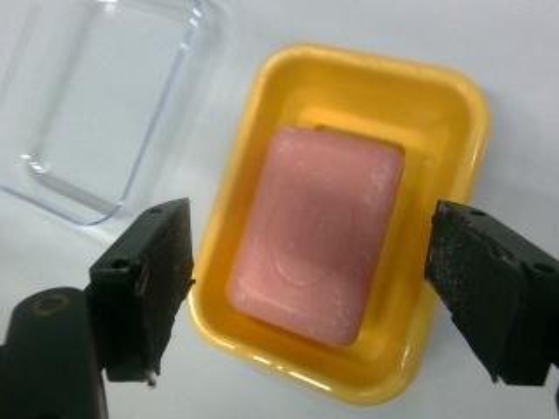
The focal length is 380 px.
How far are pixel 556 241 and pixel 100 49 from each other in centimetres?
25.4

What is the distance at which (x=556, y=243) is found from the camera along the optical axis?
6.31 inches

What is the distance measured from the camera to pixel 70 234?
0.704 ft

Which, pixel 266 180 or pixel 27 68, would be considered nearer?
pixel 266 180

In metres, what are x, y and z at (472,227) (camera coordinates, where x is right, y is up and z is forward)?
(0.043, -0.004, 0.084)

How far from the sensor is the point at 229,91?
0.20 meters

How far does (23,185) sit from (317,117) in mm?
182

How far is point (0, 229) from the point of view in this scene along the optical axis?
0.743 feet

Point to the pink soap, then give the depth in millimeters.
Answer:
(318,231), 141 millimeters

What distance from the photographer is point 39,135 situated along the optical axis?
226 mm

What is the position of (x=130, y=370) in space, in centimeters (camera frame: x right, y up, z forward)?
(-2.9, -3.1, 7.3)

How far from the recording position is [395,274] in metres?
0.16

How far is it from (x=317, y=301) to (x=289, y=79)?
0.307 ft

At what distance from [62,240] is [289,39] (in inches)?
6.65

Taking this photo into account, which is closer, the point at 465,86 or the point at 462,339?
the point at 465,86

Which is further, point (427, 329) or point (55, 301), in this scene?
point (427, 329)

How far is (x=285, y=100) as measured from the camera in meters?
0.17

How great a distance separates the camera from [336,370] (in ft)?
0.47
